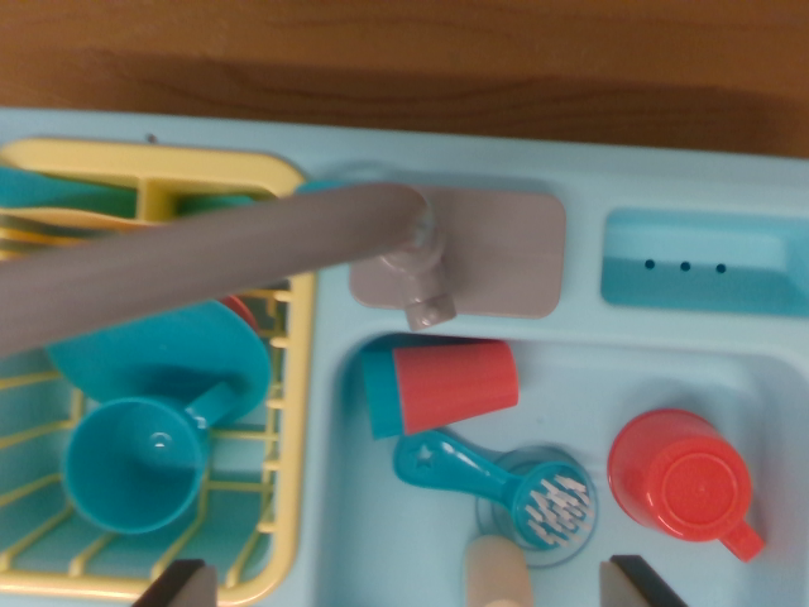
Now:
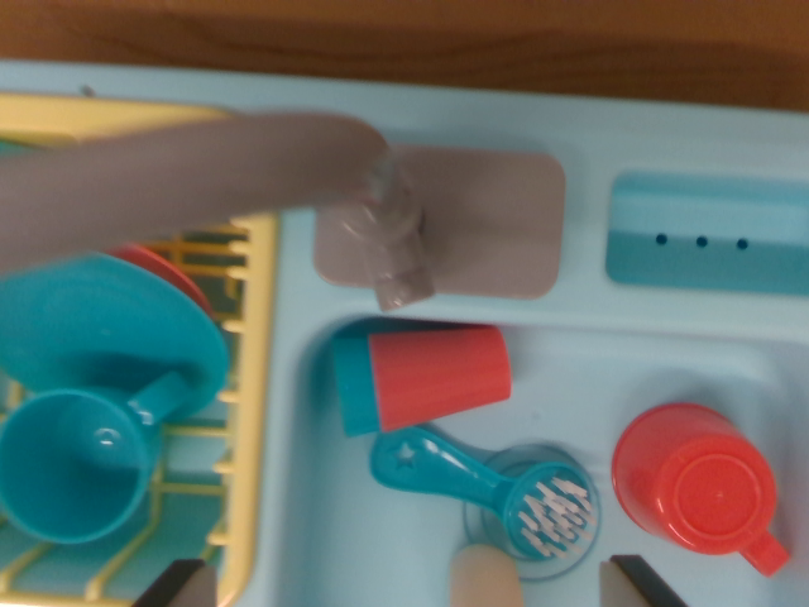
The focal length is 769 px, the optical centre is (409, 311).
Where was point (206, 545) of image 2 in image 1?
[254, 533]
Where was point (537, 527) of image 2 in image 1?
[542, 519]
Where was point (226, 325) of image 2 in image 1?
[273, 341]
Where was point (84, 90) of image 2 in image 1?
[148, 138]
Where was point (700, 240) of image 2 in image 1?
[684, 265]
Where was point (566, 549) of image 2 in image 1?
[568, 538]
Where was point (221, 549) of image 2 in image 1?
[268, 536]
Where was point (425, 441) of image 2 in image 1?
[442, 444]
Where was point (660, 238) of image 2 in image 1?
[648, 263]
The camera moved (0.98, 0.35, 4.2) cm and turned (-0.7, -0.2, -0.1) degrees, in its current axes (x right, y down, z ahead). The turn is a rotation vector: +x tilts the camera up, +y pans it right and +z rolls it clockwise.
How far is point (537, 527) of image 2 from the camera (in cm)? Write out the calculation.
Match in image 1: (542, 519)
Lens distortion: small
Corrected for the turn = (542, 519) rotated by (0.7, 0.2, 0.1) degrees = (544, 509)
Disparity in y = 509 - 527 = -18 px
Pixels from centre = 509 - 311 = 198 px
Depth = (focal length × move down - pixels from centre × move ahead) / disparity = (769 × 0.35 - 198 × 4.2) / (-18) = (269.15 - 831.6) / (-18) = -562.45 / (-18) = 31.2 cm
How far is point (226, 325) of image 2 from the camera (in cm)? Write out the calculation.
Match in image 1: (273, 341)
Lens distortion: small
Corrected for the turn = (273, 341) rotated by (0.7, 0.2, 0.1) degrees = (276, 331)
Disparity in x = 276 - 226 = 50 px
Pixels from centre = 276 - 409 = -133 px
Depth = (focal length × move right - pixels from centre × move ahead) / disparity = (769 × 0.98 - (-133) × 4.2) / 50 = (753.62 - (-558.6)) / 50 = 1312.22 / 50 = 26.2 cm
